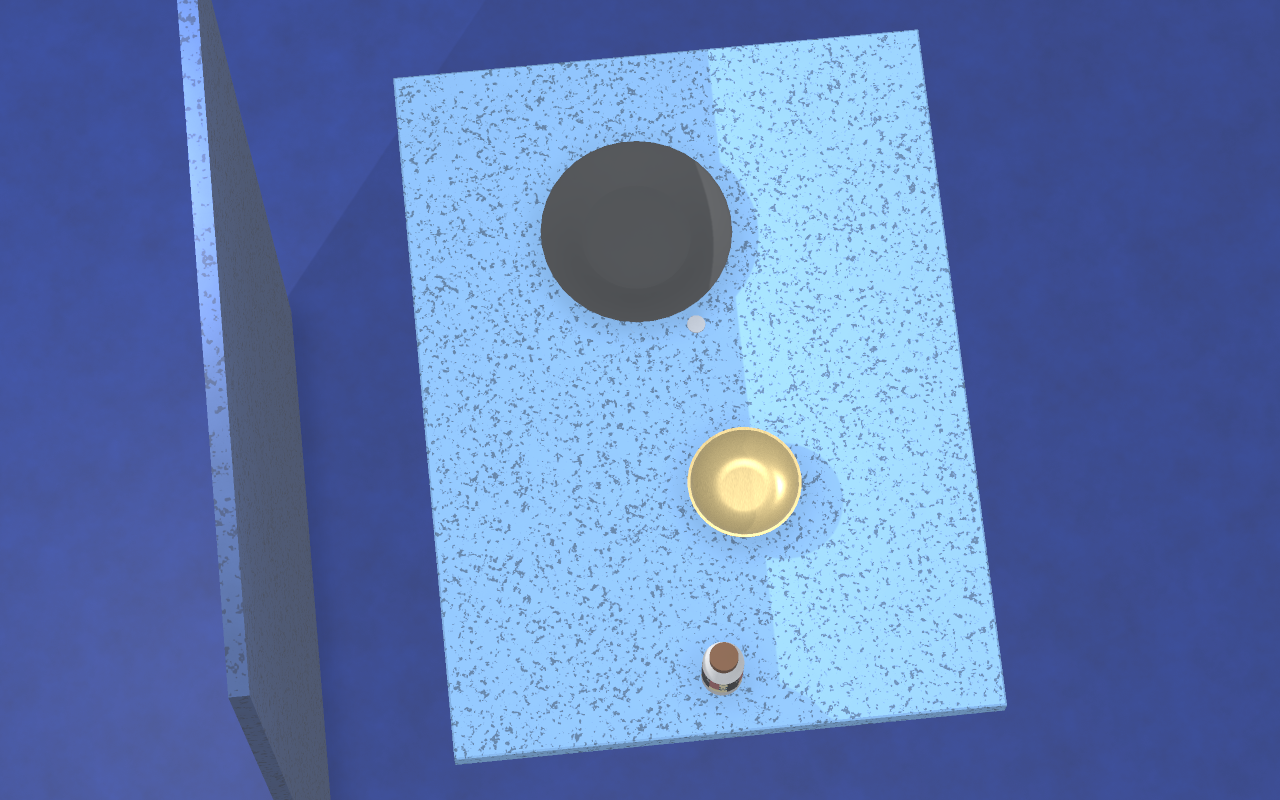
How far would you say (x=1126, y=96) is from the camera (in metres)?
5.163

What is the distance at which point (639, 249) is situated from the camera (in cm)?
423.4

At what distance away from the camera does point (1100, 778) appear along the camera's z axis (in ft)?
16.077

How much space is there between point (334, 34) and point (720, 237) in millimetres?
1120

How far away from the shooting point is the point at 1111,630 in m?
4.955

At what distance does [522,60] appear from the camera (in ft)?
16.968

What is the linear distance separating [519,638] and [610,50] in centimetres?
128.3

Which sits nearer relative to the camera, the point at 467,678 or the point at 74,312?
the point at 467,678

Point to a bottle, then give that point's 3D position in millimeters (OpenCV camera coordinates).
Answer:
[722, 668], at (85, 276, 4016)

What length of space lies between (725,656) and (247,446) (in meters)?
0.535

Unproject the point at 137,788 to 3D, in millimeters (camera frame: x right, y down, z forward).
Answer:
(-628, 485, 4889)

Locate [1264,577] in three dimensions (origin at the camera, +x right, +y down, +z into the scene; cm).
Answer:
(79.4, 22.6, 497.6)

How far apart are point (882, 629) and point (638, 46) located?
4.268ft

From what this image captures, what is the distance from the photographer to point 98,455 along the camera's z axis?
5.012 m

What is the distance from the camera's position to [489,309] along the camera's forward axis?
13.838 feet

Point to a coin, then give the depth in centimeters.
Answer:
[696, 324], 421.2 centimeters

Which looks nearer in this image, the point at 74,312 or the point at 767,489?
the point at 767,489

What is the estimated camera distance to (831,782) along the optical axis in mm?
4897
